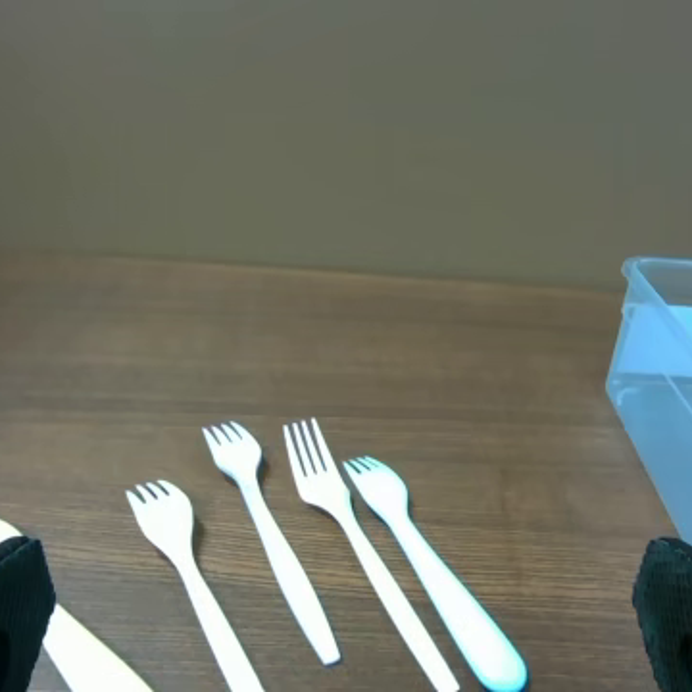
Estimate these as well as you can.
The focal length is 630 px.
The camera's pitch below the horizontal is 30 deg.
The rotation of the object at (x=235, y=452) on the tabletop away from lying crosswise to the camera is 62 deg.
